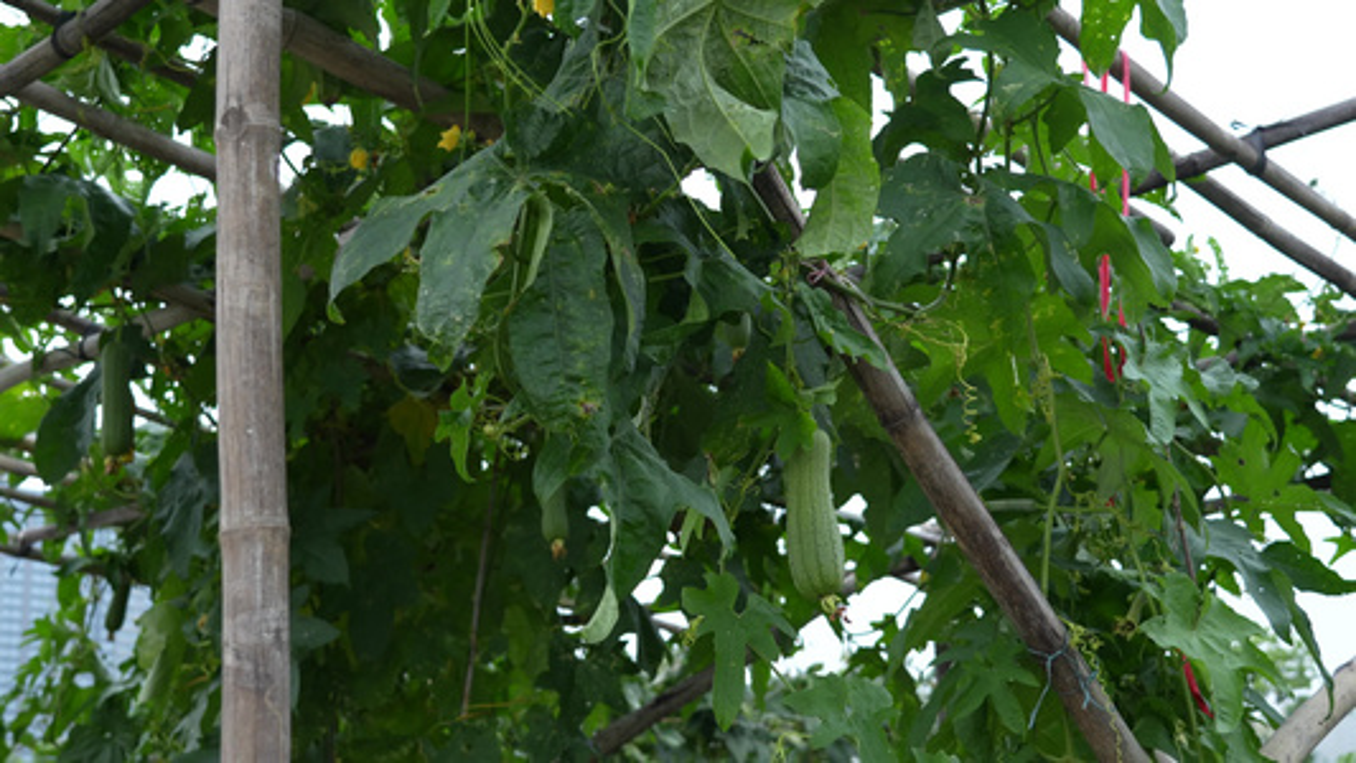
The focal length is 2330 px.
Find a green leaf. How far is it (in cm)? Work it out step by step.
Location: (566, 329)
Edges: (555, 428), (576, 212)
Apparent span = sqrt((576 - 555)^2 + (428 - 212)^2) = 217 px
Physical span ≈ 21.8 cm
Depth = focal length * physical span / apparent span = 2330 * 21.8 / 217 = 234.1 cm
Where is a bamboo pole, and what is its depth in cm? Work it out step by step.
Location: (120, 130)
Edges: (19, 90), (214, 171)
Apparent span = sqrt((214 - 19)^2 + (171 - 90)^2) = 211 px
Physical span ≈ 32.5 cm
Depth = focal length * physical span / apparent span = 2330 * 32.5 / 211 = 358.9 cm
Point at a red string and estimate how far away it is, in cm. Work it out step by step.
Location: (1105, 263)
Edges: (1110, 380), (1123, 54)
Apparent span = sqrt((1123 - 1110)^2 + (380 - 54)^2) = 326 px
Physical span ≈ 42.5 cm
Depth = focal length * physical span / apparent span = 2330 * 42.5 / 326 = 303.8 cm
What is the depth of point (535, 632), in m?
4.064
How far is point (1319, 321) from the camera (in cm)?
430.8
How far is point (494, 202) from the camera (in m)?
2.343
